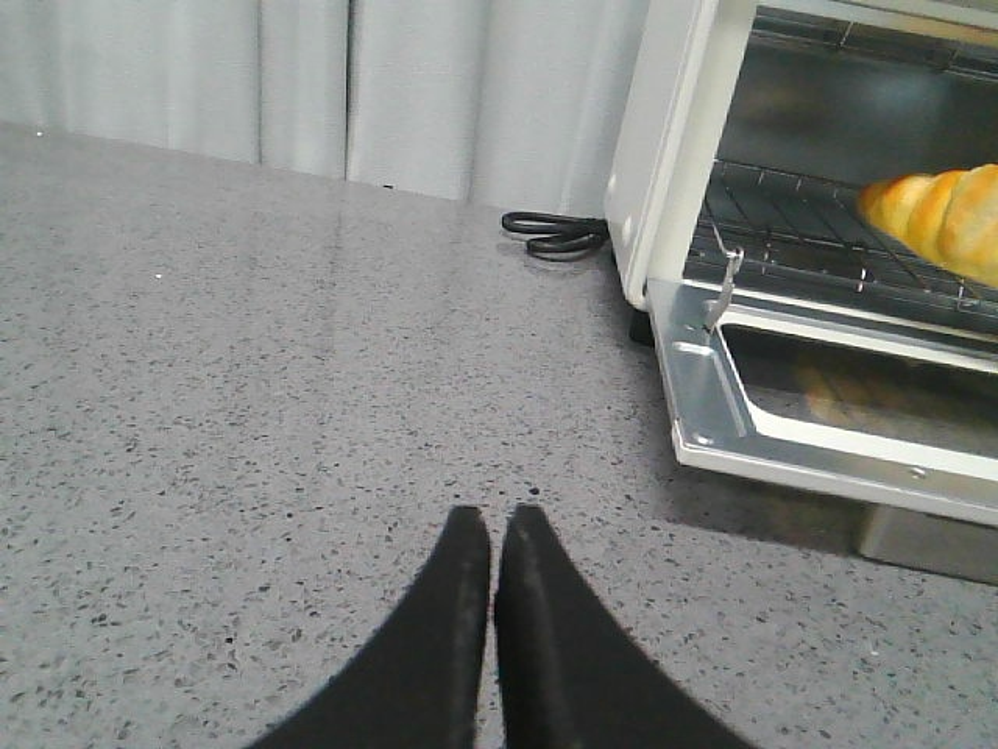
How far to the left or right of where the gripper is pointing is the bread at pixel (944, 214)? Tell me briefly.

Estimate: 21.4 centimeters right.

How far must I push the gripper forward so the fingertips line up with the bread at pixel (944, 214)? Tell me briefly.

Roughly 26.5 centimeters.

